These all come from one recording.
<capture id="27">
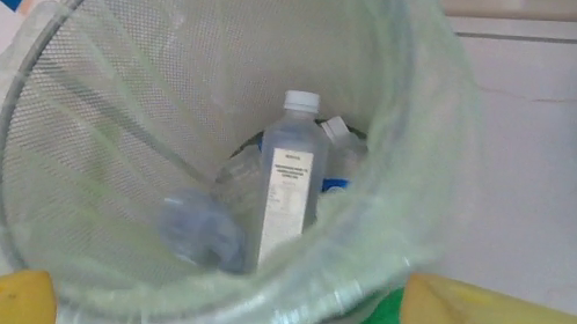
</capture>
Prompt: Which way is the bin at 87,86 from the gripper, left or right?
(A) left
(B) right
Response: (A)

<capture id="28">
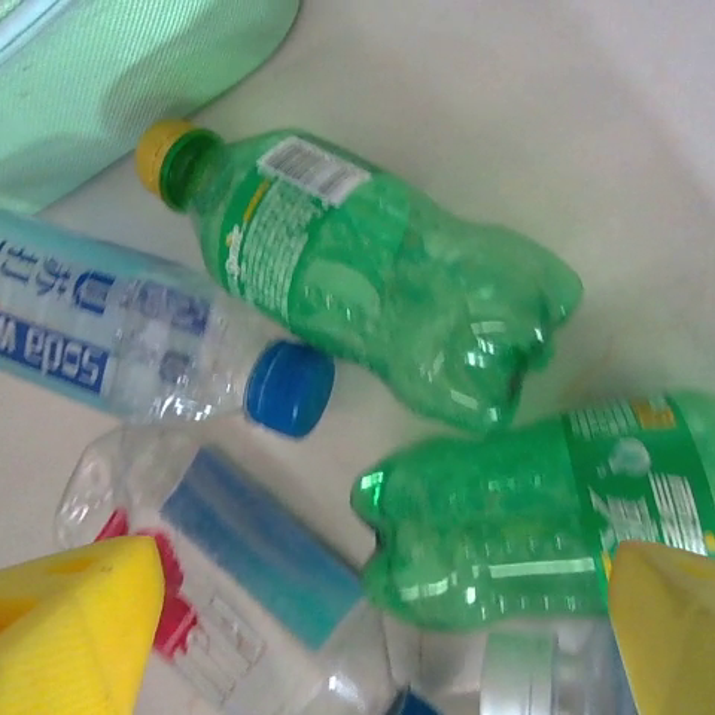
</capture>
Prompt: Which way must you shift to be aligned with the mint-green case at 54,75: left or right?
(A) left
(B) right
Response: (A)

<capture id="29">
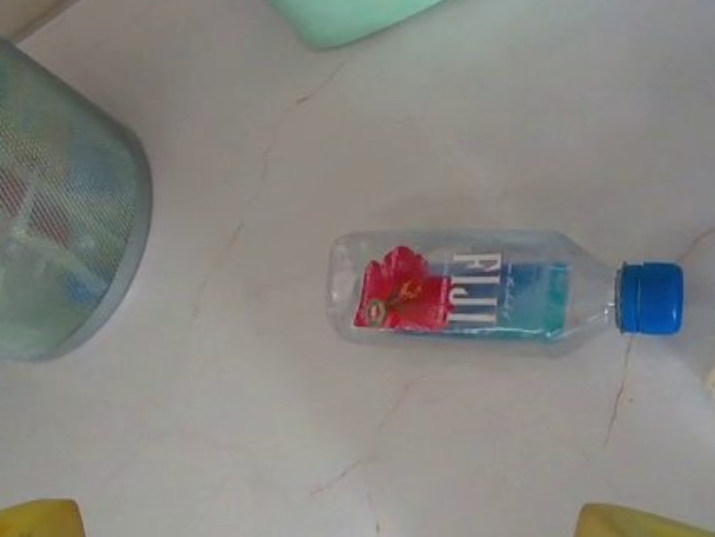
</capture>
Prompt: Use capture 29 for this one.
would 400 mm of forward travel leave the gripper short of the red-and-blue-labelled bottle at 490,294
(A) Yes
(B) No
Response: (B)

